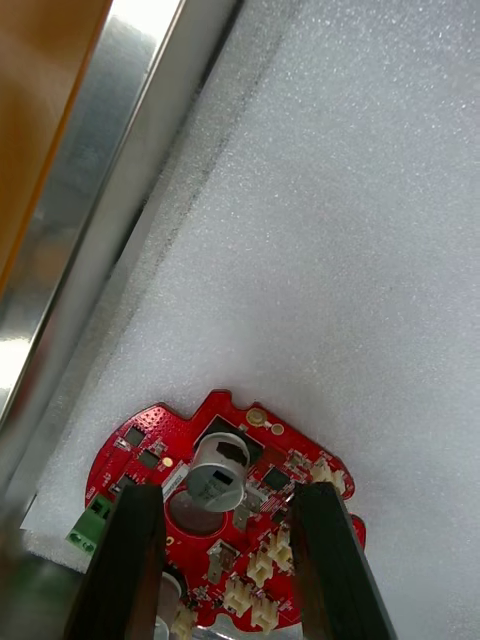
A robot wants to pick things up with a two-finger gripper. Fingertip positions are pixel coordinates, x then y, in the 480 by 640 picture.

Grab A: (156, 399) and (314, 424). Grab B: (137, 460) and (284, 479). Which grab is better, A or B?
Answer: B

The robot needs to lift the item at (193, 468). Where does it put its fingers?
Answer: [[144, 481], [283, 460]]

